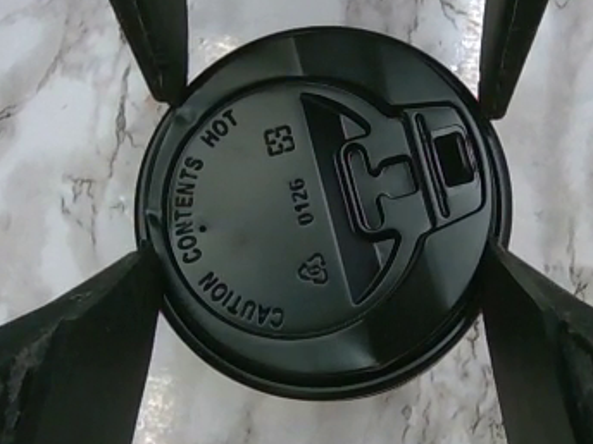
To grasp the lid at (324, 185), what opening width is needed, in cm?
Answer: About 8.0 centimetres
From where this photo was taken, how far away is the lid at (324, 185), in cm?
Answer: About 15.1 centimetres
